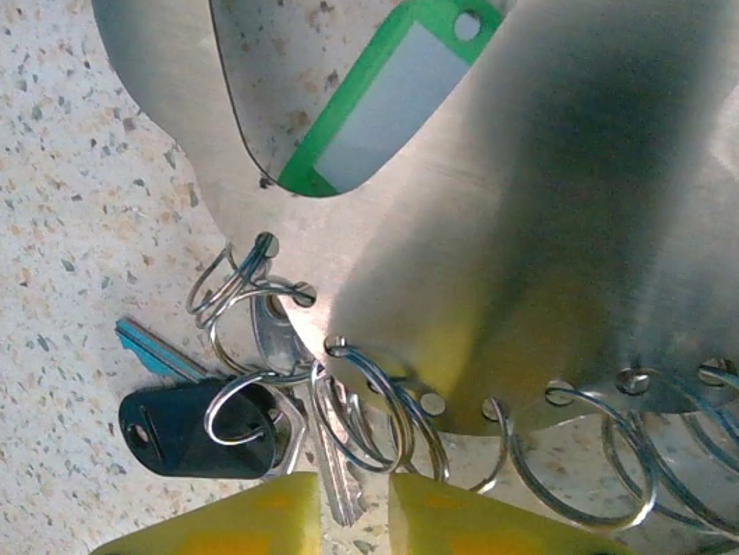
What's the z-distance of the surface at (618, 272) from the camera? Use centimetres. 7.3 centimetres
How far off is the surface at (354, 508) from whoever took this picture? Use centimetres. 10.6 centimetres
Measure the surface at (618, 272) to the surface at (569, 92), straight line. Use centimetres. 2.4 centimetres
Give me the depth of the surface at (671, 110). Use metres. 0.066 metres
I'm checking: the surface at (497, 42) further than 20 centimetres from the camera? No
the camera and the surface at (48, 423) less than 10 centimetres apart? No
